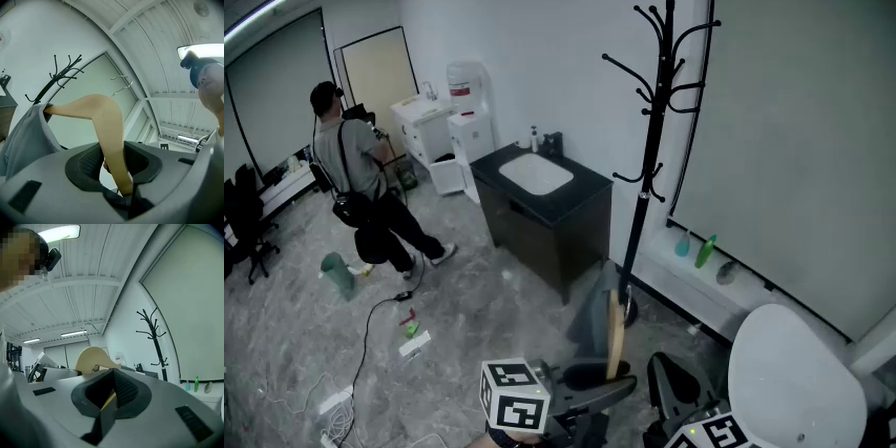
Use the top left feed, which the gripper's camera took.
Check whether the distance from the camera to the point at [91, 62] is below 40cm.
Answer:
no
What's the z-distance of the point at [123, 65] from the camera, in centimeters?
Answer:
125.3cm
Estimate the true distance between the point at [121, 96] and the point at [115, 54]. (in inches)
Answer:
36.4in
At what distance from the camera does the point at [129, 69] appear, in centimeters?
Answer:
135.2cm
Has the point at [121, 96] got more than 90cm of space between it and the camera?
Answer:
yes
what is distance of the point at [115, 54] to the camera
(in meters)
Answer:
1.111m
